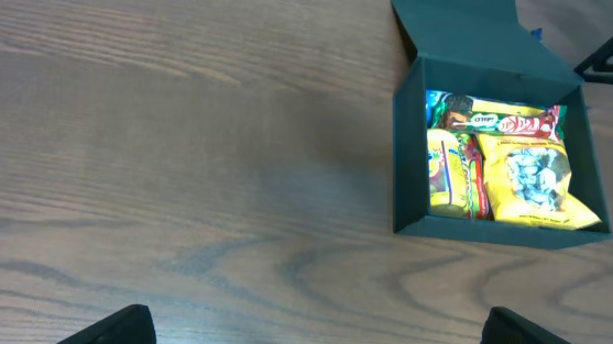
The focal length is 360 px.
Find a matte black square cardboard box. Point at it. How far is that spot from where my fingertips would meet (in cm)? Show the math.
Where the fingertips would meet: at (311, 324), depth ≈ 9.5 cm
Matte black square cardboard box: at (482, 59), depth ≈ 40.7 cm
Forward = object depth - fingertip depth = 40.7 - 9.5 = 31.2 cm
Right of the fingertips ≈ 19.3 cm
Down from the fingertips ≈ -19.2 cm
Distance = sqrt(forward^2 + right^2 + down^2) = sqrt(31.2^2 + 19.3^2 + (-19.2)^2) = 41.4 cm
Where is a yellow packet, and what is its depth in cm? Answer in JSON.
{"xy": [526, 164], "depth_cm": 38.1}
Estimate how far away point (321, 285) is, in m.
0.370
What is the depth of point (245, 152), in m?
0.403
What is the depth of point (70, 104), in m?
0.390
